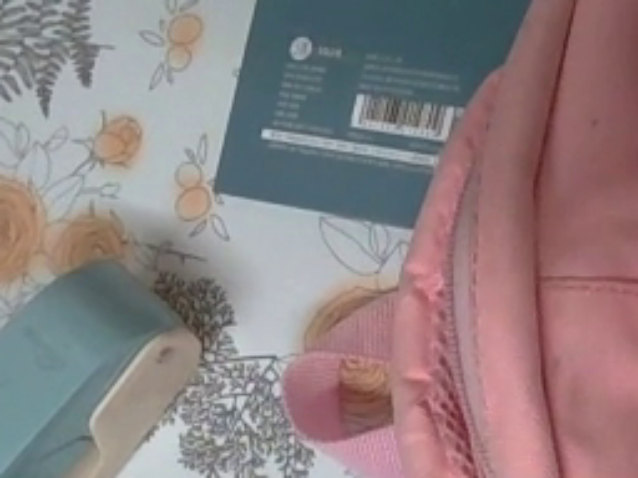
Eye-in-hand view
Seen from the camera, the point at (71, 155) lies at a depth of 345 millimeters.
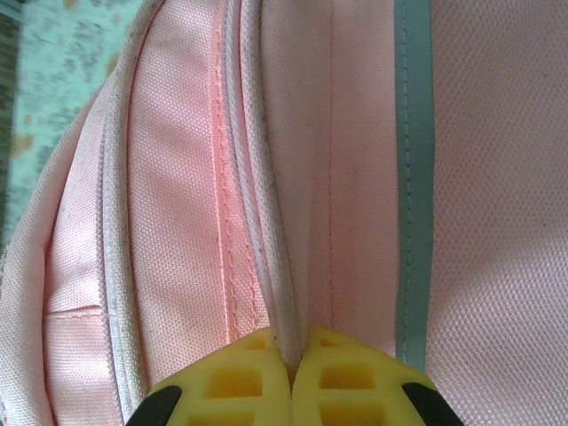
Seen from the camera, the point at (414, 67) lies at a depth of 95 millimeters.
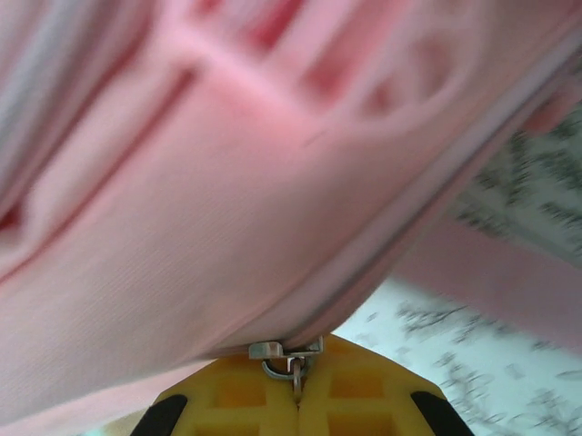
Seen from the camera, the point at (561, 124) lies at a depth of 114 millimeters.
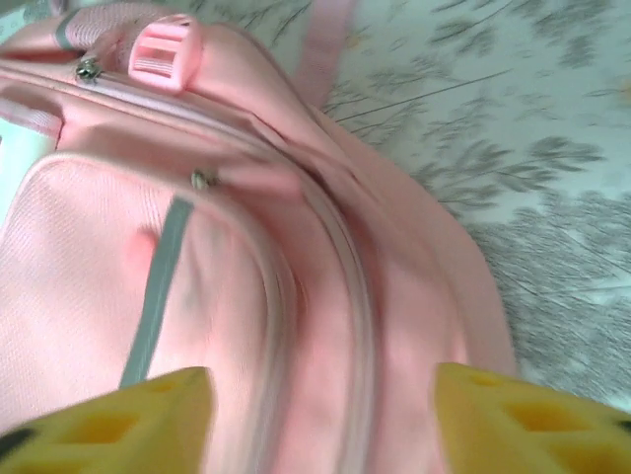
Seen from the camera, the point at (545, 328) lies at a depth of 189 millimeters.
